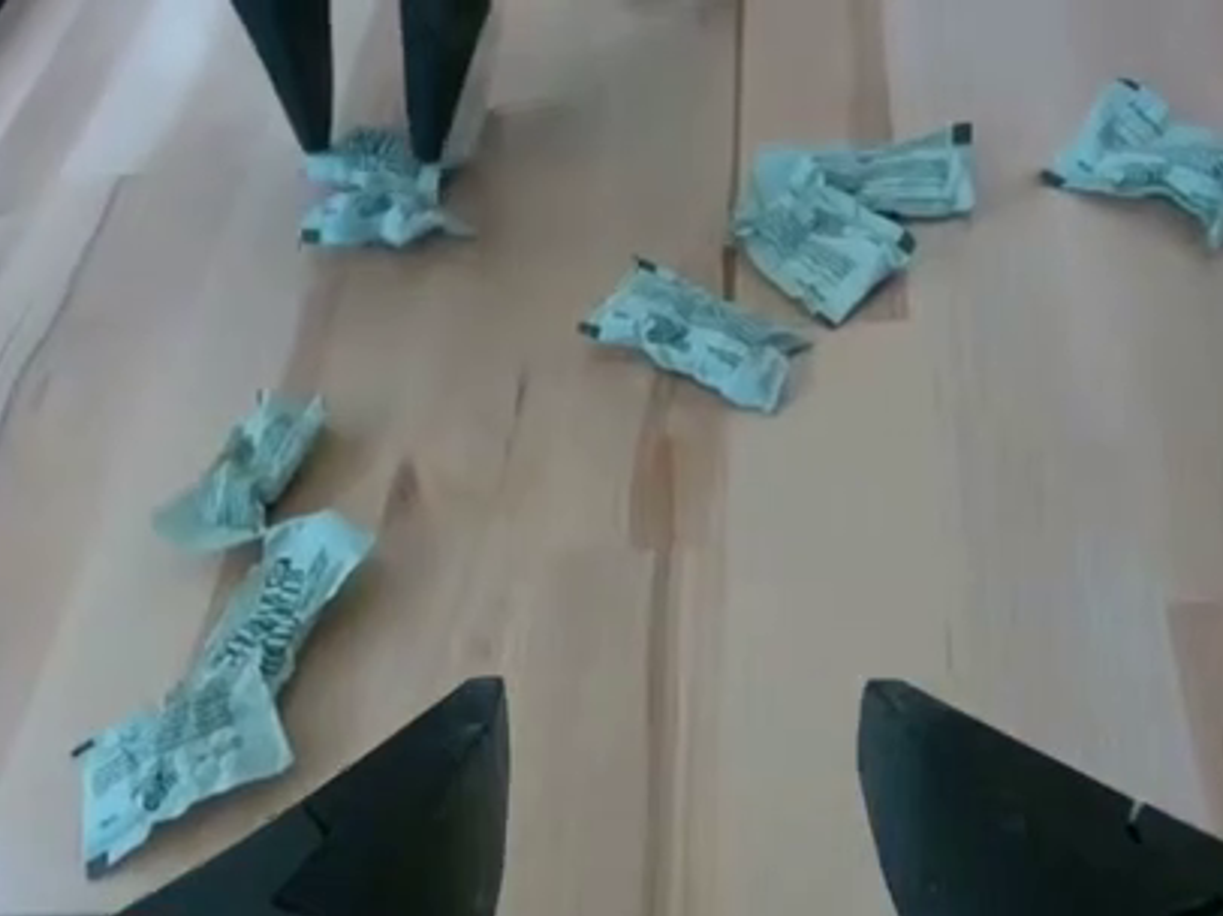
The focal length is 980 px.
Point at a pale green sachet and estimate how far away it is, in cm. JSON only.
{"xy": [212, 516], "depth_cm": 24.8}
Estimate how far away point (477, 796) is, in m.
0.09
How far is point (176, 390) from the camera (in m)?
0.29
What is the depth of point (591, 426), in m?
0.25
